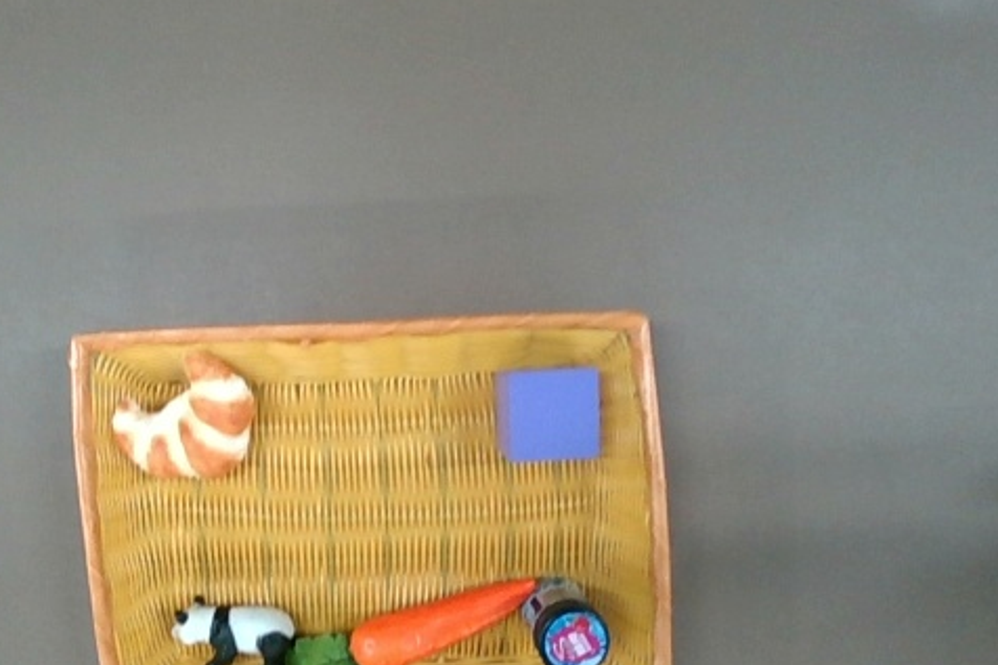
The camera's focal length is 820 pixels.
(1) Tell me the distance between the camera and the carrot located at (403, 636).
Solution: 587 millimetres
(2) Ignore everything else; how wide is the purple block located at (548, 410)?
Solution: 67 millimetres
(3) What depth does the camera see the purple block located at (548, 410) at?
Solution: 546 millimetres
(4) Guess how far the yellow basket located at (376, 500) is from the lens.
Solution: 616 millimetres
